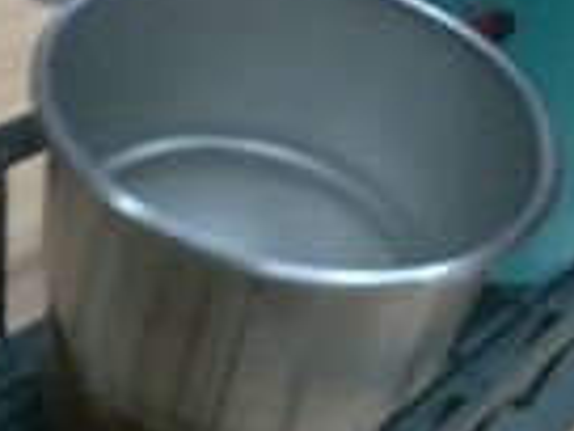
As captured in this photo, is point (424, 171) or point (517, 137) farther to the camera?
point (424, 171)

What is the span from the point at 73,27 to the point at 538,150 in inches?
2.86

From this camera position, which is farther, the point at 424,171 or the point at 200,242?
the point at 424,171

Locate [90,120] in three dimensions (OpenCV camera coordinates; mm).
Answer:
(-35, -17, 161)

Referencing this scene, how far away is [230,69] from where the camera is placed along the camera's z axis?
0.177 metres

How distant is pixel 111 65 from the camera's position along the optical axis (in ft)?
0.523

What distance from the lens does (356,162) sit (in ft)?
0.600

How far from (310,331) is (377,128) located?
0.067m

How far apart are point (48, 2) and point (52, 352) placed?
0.243 metres

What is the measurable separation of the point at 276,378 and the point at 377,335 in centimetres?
1.5

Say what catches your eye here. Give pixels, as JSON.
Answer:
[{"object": "steel cup", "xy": [276, 242]}]

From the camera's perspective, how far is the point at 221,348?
0.125m

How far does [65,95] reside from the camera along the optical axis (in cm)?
14.3

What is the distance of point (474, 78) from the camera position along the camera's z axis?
0.162 m

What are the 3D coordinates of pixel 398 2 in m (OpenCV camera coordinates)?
(0.019, -0.038, 0.167)

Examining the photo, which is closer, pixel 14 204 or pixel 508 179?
pixel 508 179

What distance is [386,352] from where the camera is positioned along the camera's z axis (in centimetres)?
13.0

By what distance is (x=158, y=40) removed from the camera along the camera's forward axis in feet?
0.543
